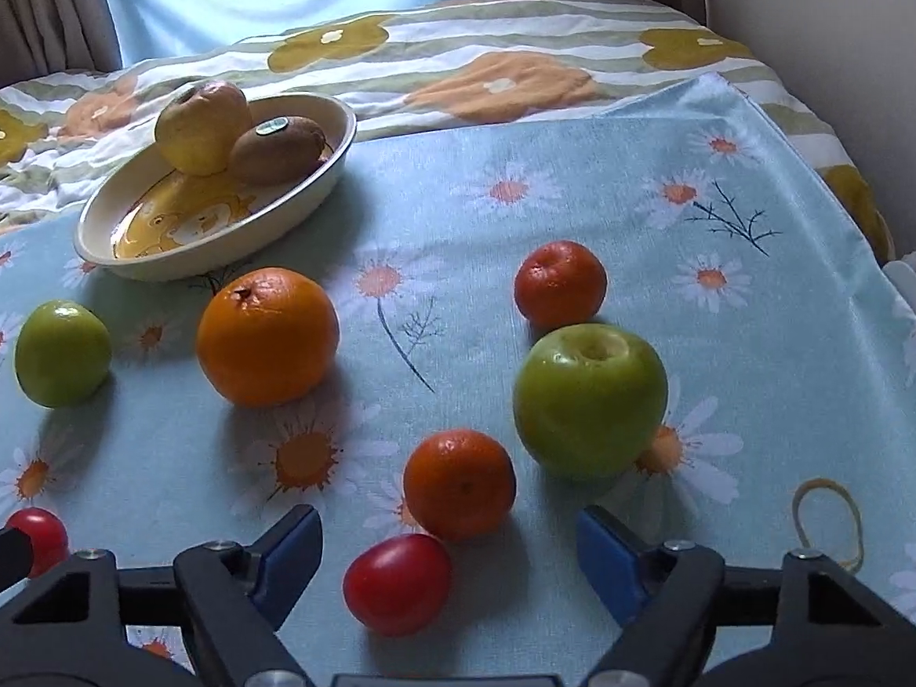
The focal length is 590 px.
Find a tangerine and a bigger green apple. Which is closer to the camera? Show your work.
Tangerine: pixel (269, 336), depth ≈ 21.6 cm
Bigger green apple: pixel (591, 386), depth ≈ 17.3 cm
Depths: 17.3 < 21.6
Answer: bigger green apple
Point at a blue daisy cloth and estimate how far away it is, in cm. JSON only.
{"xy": [818, 417], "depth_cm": 19.9}
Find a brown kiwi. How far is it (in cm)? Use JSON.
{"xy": [278, 152], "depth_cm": 33.2}
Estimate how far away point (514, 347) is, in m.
0.246
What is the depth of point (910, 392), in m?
0.179
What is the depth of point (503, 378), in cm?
23.7
